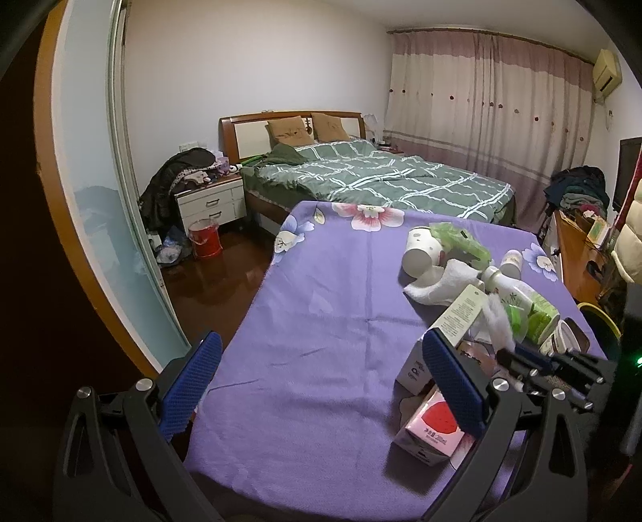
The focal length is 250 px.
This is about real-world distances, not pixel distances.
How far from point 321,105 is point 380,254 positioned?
2.688 m

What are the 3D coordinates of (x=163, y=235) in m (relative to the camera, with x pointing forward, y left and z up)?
(1.659, 1.221, 0.234)

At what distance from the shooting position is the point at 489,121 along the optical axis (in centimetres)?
205.7

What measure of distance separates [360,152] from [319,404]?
8.424 feet

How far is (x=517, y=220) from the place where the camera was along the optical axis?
7.200ft

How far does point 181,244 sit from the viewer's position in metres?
1.725

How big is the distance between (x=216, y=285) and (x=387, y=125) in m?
3.203

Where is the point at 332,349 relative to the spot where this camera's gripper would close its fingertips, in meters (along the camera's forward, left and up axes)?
(0.133, -0.015, -0.059)

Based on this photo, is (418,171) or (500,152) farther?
(500,152)

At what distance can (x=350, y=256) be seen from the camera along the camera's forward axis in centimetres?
41.9

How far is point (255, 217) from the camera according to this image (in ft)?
6.594

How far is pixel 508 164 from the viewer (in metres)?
2.096

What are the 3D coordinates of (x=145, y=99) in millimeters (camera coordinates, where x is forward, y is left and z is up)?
(1295, 1421, 1356)

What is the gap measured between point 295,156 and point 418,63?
96.97 inches

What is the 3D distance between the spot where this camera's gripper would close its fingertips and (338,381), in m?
0.130

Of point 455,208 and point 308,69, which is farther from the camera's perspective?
point 308,69

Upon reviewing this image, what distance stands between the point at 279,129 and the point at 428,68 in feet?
7.468

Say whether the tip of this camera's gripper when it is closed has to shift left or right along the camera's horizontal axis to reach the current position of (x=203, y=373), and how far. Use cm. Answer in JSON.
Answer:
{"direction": "left", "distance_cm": 4.7}

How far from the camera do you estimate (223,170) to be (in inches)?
73.36

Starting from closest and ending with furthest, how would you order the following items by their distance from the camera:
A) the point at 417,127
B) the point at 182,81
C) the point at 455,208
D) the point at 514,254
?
the point at 514,254 < the point at 455,208 < the point at 182,81 < the point at 417,127

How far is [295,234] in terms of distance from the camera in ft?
1.655

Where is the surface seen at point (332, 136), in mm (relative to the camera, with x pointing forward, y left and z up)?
(2416, -151, 1384)

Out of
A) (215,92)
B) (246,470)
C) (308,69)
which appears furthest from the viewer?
(308,69)

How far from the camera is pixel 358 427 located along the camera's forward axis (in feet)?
0.614

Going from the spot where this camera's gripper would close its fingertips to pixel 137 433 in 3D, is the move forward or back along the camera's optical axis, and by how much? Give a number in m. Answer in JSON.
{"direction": "back", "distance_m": 0.090}

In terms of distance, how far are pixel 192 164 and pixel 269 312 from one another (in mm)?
1786
